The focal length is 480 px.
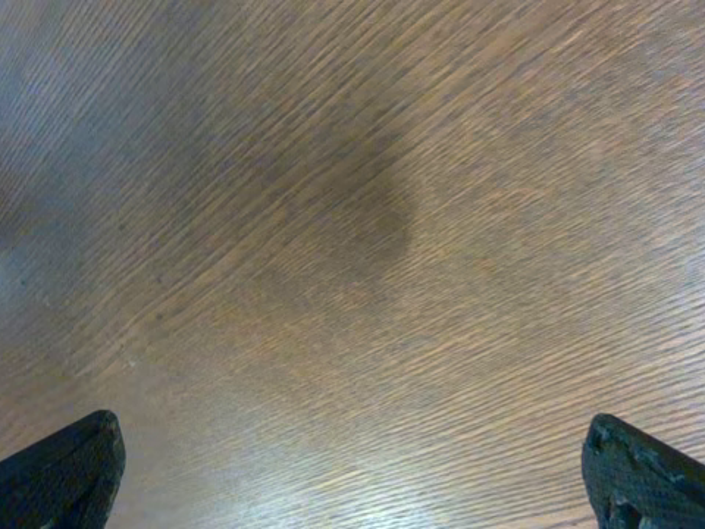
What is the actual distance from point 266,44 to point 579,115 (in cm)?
11.1

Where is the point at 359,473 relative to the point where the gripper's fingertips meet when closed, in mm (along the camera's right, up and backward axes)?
(3, -60, -119)

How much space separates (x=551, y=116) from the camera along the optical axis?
147 mm

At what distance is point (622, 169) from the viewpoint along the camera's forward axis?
0.471ft

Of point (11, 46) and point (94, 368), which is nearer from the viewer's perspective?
point (11, 46)

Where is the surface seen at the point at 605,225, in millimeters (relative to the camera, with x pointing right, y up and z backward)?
(79, 12, -149)

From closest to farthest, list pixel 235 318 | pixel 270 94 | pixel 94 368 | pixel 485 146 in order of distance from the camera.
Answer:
pixel 485 146, pixel 270 94, pixel 235 318, pixel 94 368

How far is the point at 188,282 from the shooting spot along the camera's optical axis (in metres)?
0.221

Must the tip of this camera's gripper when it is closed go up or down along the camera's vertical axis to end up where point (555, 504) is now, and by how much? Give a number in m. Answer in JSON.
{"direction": "down", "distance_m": 0.057}

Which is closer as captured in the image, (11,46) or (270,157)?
(270,157)

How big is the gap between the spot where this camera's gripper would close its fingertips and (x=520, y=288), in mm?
95

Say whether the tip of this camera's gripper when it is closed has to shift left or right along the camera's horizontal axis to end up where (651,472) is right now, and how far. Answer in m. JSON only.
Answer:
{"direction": "right", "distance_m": 0.047}

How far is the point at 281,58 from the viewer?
174 mm

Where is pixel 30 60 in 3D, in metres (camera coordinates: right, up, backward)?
(-0.152, 0.096, -0.222)

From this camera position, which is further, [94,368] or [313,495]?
[94,368]

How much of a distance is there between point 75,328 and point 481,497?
0.737 ft

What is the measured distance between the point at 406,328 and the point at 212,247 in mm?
92

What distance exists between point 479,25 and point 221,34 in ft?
0.318

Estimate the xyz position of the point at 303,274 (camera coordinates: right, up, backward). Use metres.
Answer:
(-0.020, -0.004, -0.196)

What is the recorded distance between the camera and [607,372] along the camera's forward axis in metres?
0.161

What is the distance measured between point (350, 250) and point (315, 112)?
0.053m

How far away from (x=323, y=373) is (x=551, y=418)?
91 mm

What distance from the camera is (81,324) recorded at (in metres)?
0.260

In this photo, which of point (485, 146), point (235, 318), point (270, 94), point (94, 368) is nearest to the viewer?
point (485, 146)

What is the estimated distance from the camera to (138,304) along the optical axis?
9.35 inches

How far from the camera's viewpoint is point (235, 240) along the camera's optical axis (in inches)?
8.04

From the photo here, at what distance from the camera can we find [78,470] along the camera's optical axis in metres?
0.080
